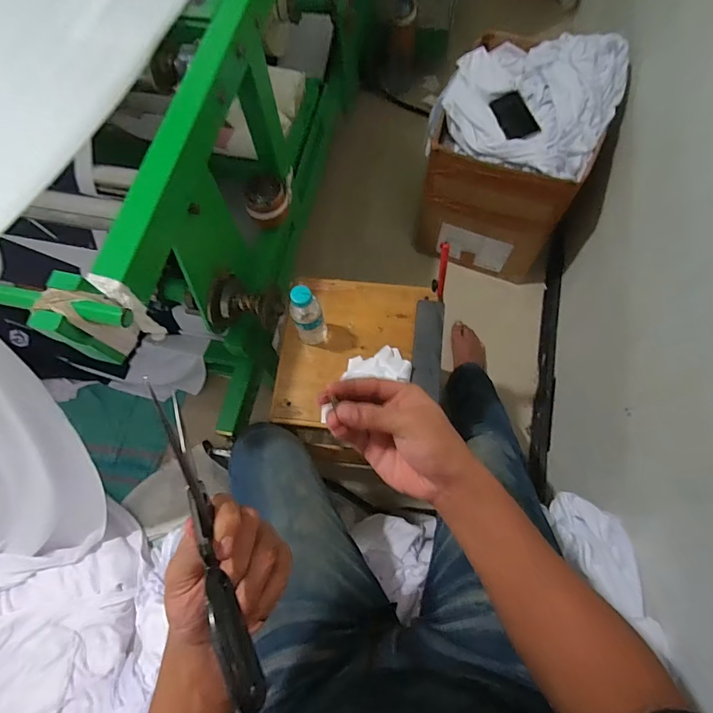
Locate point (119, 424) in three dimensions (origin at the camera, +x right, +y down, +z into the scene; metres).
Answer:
(-0.684, 0.197, 1.250)

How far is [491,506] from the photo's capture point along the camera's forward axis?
14.99 inches

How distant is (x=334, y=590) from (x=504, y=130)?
104.9cm

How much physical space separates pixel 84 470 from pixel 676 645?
39.20 inches

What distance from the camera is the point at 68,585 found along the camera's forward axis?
1.079 m

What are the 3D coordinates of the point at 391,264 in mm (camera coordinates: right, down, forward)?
(158, -411, 1939)

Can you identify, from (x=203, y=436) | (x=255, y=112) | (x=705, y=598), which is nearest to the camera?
(x=705, y=598)

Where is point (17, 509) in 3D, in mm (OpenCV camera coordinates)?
(-778, 351, 993)

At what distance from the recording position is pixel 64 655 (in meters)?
1.012

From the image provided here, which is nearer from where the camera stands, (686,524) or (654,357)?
(686,524)

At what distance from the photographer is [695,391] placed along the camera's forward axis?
2.028 feet

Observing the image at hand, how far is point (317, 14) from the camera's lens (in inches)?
44.90

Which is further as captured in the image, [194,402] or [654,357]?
[194,402]

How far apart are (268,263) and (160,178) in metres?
0.448

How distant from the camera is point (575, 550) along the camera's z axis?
682mm

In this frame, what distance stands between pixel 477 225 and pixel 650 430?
73.8 cm

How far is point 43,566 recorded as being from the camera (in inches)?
42.22

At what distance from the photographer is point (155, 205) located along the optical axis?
50.9cm

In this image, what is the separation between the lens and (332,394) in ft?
1.246

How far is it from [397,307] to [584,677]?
0.558 meters

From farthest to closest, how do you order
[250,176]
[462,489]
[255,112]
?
[250,176] > [255,112] > [462,489]

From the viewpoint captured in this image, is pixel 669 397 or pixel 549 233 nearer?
pixel 669 397

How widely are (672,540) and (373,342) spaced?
516mm
